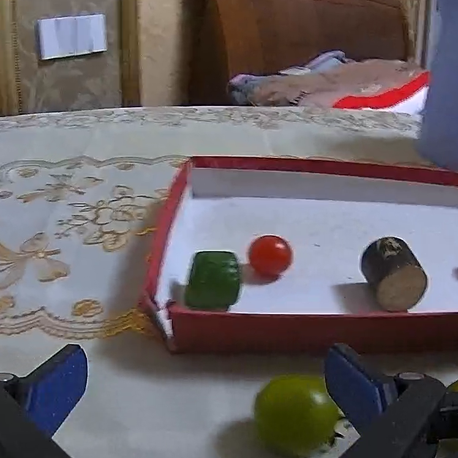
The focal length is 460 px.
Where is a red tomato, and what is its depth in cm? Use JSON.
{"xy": [270, 255], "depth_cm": 27.7}
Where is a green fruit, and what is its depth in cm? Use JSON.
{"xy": [297, 416], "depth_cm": 16.9}
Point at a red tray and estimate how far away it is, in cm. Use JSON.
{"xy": [328, 208], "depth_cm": 37.1}
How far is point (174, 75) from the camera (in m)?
1.250
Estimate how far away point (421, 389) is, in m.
0.088
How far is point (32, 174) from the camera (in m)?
0.435
